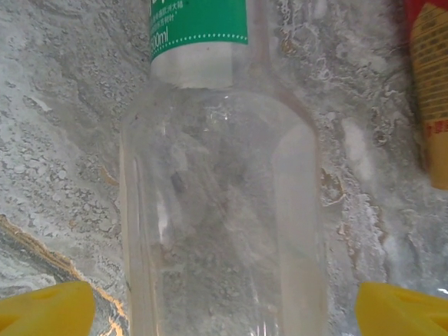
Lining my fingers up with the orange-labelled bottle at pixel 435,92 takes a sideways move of 9 centimetres to the right.
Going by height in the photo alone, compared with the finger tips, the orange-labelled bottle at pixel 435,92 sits higher.
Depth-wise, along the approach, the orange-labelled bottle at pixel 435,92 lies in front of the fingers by 7 centimetres.
